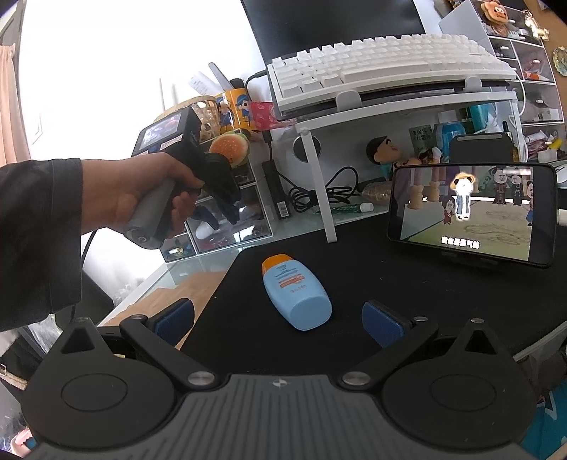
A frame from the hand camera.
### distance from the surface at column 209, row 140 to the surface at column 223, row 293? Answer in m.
0.254 metres.

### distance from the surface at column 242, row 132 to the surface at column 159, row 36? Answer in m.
0.420 metres.

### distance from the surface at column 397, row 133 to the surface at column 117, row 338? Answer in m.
0.581 metres.

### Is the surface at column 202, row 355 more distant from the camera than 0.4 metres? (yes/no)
No.

